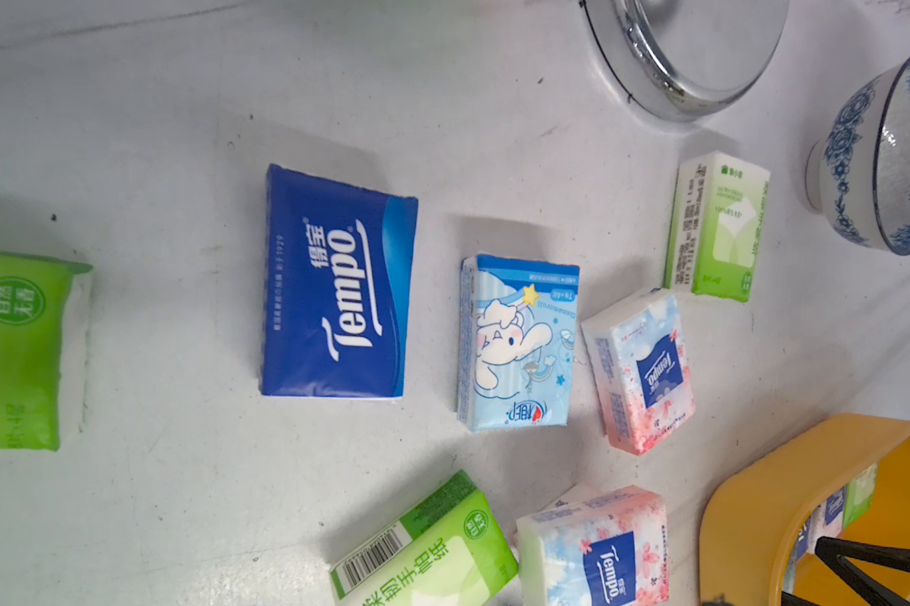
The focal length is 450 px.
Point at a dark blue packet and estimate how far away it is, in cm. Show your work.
Pixel: (341, 230)
Opposite edges: (267, 279), (409, 284)
Size in the image = √((409 − 267)² + (284 − 279)²) = 142 px
True size ≈ 5.0 cm
Distance from the camera = focal length × true size / size in the image = 450 × 5.0 / 142 = 15.8 cm
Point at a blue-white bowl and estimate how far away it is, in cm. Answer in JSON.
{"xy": [905, 177], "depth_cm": 32.9}
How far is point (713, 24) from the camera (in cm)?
23.2
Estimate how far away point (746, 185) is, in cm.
25.4
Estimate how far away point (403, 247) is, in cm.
17.0
